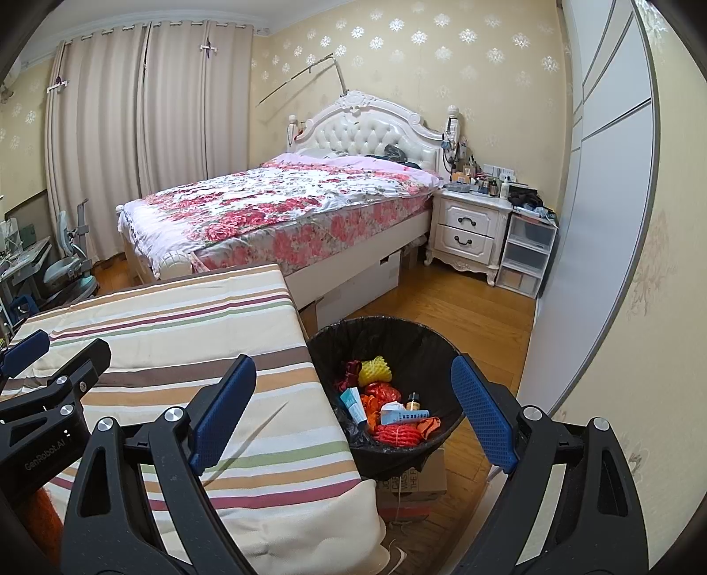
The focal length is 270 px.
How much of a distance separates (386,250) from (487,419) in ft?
4.711

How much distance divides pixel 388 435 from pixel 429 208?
5.445 ft

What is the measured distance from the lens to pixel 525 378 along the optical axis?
924 millimetres

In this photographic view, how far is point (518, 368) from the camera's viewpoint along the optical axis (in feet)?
3.498

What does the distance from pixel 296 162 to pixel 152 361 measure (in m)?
2.332

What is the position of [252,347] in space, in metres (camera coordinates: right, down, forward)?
(-0.130, 0.079, 0.324)

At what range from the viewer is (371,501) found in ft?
0.550

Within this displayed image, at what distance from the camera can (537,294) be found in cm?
156.9

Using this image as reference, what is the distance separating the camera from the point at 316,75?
89.24 inches

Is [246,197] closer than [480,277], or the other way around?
[246,197]

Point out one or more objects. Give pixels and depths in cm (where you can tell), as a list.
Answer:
- wardrobe [588, 221]
- small bottle [413, 400]: 43.7 cm
- yellow foam net [374, 372]
- striped table [177, 327]: 34.9 cm
- white-and-blue tube [354, 405]: 40.2 cm
- black-lined trash bin [424, 345]: 47.4 cm

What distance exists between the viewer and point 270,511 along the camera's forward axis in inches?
6.08

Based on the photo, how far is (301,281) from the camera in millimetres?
1025

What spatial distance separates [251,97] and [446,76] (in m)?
2.432

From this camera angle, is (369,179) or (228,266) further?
(369,179)

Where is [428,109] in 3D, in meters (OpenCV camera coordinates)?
(0.607, -1.436, 1.840)

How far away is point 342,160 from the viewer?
198.0 cm

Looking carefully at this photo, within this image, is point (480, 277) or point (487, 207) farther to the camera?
point (480, 277)
